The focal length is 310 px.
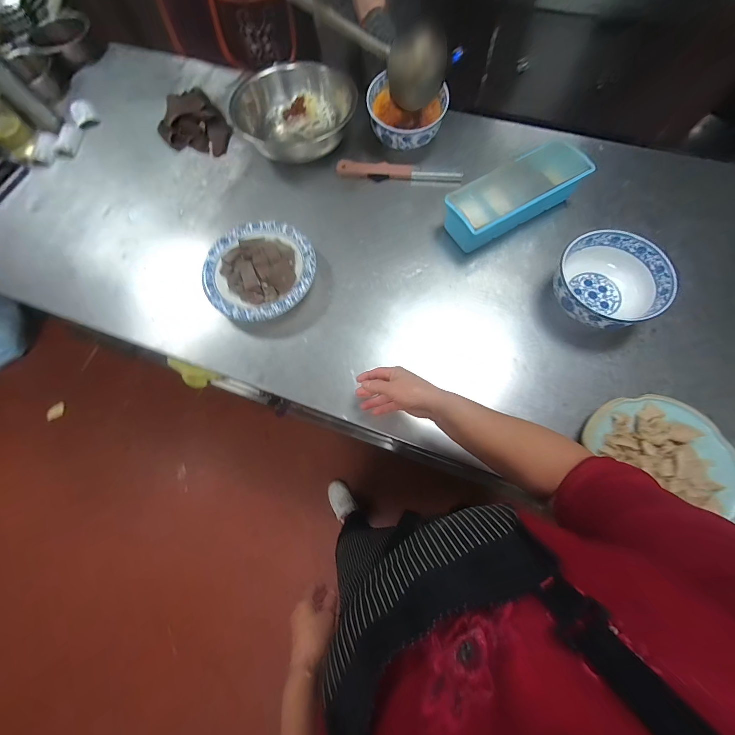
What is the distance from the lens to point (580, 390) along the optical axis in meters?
0.52

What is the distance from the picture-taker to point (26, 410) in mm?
1346

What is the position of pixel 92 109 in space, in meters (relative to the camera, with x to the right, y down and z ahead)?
(-0.701, -0.659, 0.788)

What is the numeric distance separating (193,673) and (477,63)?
7.933 feet

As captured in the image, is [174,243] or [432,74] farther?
[174,243]

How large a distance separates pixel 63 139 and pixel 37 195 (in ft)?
0.52

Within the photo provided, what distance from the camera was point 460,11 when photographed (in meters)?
1.08

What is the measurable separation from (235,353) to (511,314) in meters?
0.52

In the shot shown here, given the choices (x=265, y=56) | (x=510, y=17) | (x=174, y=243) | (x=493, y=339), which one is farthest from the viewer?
(x=510, y=17)

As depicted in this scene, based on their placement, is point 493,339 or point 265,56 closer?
point 493,339

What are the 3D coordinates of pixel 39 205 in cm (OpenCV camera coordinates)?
(-75.3, -37.1, 70.8)

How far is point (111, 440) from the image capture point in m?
1.34

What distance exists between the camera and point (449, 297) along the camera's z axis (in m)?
0.59

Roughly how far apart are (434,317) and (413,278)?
0.302ft

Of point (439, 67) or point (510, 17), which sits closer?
point (439, 67)

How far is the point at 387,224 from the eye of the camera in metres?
0.65

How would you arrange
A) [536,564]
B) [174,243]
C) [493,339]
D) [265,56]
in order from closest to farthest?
1. [536,564]
2. [493,339]
3. [174,243]
4. [265,56]

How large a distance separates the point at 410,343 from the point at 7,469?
1.94m

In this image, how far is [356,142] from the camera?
2.490 ft

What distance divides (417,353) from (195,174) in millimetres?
672

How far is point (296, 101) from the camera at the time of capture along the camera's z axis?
2.464 ft

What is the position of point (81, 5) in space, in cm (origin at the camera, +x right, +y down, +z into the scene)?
(-137.8, -174.4, 148.7)

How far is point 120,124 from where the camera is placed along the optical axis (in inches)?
30.38
